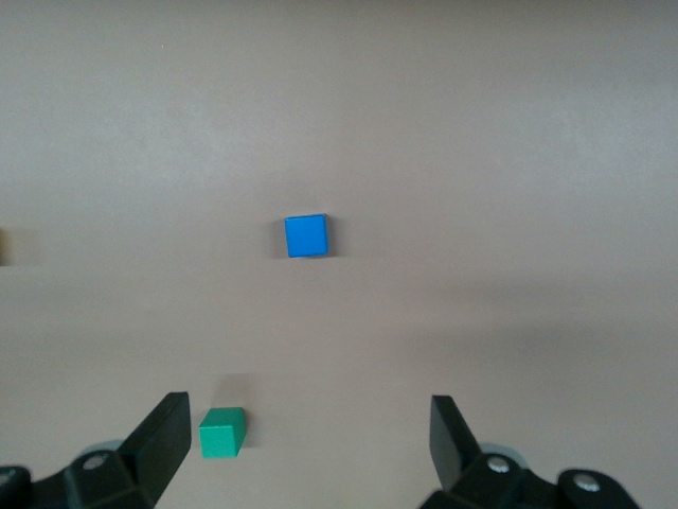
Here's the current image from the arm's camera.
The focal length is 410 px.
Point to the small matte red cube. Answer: No small matte red cube in this image
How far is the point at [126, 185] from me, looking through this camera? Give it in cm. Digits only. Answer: 55.7
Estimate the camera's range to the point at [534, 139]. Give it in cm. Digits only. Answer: 54.1
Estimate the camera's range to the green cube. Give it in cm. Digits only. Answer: 56.3
